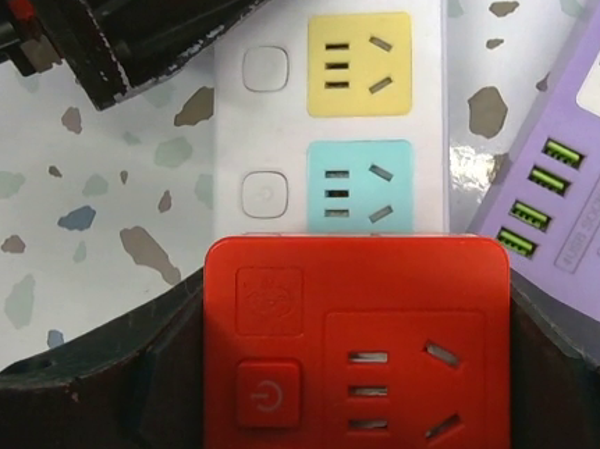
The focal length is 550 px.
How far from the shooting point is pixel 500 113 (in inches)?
7.61

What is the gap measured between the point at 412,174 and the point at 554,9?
0.307 feet

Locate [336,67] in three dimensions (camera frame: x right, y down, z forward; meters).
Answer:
(0.011, -0.048, 0.166)

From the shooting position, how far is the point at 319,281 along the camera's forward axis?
0.330 ft

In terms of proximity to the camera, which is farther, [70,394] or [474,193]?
[474,193]

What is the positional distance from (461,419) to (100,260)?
0.169m

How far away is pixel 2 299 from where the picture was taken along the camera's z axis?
23.5 centimetres

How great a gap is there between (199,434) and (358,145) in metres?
0.089

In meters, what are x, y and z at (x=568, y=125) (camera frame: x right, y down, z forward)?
(0.083, -0.030, 0.159)

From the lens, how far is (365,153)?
0.527 ft

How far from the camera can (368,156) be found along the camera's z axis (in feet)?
0.526

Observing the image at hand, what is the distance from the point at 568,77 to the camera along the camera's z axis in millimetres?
159

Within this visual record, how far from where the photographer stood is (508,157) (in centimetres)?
18.9

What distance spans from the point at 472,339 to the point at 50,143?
194 millimetres

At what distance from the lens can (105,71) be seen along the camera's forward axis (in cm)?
13.4

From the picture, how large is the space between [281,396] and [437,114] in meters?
0.099

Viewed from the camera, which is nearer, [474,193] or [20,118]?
[474,193]

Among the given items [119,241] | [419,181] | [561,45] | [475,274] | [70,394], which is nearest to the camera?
[70,394]

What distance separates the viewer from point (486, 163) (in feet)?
0.638

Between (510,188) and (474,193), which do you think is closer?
(510,188)

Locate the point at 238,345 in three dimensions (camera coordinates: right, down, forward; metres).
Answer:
(-0.011, 0.022, 0.102)

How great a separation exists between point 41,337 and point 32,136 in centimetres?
8.0

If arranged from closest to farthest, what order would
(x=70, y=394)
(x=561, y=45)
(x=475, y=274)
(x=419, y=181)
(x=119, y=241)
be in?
(x=70, y=394), (x=475, y=274), (x=419, y=181), (x=561, y=45), (x=119, y=241)
